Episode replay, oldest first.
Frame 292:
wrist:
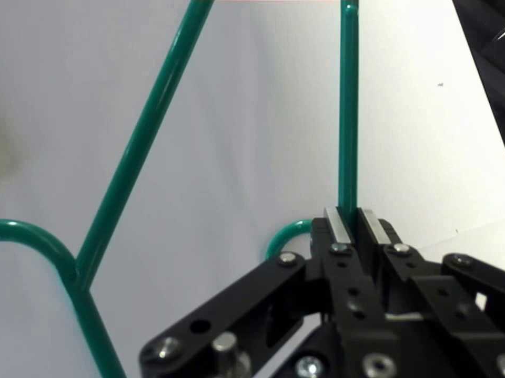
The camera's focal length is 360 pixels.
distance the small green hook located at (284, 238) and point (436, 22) 172 mm
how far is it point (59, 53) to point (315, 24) 184 mm
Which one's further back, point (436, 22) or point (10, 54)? point (10, 54)
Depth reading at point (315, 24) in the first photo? 238 mm
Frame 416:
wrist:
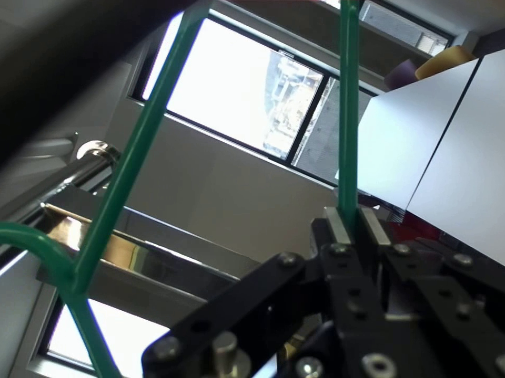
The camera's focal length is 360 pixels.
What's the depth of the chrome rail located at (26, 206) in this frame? 203 mm
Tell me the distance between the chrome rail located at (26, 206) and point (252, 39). 3599 mm
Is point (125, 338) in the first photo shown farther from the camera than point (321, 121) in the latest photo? no
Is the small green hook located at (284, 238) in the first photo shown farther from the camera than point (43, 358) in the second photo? no
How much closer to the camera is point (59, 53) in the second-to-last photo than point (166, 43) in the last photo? 3274 mm
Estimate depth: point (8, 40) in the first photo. 277 mm
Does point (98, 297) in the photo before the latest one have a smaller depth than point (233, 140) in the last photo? yes
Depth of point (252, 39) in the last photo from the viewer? 3492 mm
